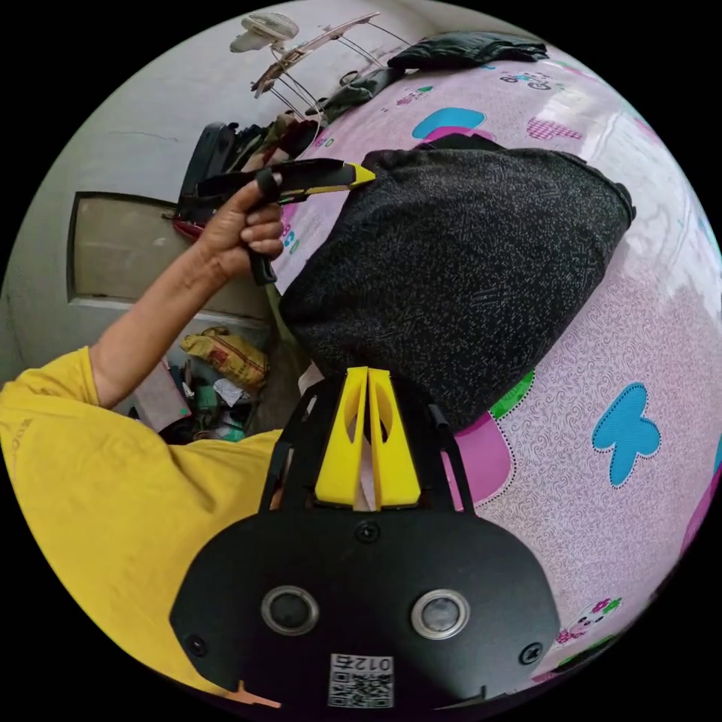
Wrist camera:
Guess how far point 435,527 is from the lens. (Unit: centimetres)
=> about 4.4 cm
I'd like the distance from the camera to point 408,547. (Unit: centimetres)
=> about 4.0 cm
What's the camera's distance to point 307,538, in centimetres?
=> about 4.2 cm
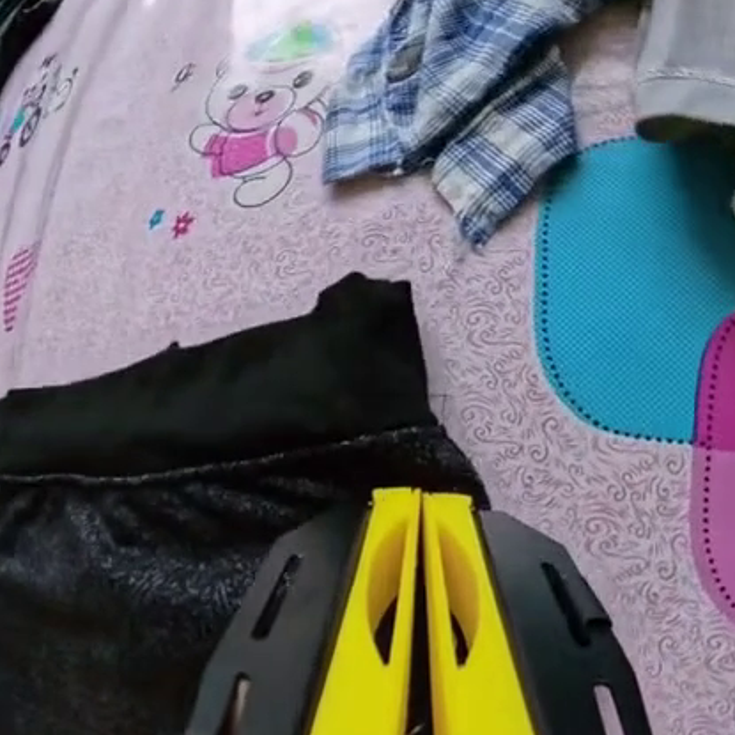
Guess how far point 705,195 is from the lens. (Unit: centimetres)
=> about 15.3 cm
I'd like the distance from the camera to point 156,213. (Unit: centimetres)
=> about 28.7 cm
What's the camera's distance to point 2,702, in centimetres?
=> about 25.6 cm
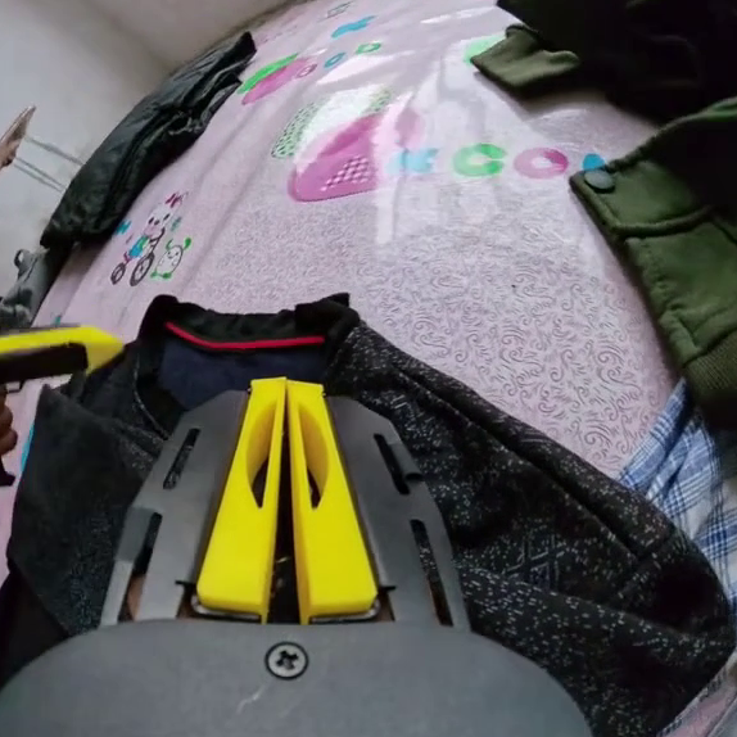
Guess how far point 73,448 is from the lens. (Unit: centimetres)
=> about 23.1 cm
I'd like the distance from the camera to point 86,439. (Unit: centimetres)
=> about 22.7 cm
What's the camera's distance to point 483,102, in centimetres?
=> about 25.7 cm
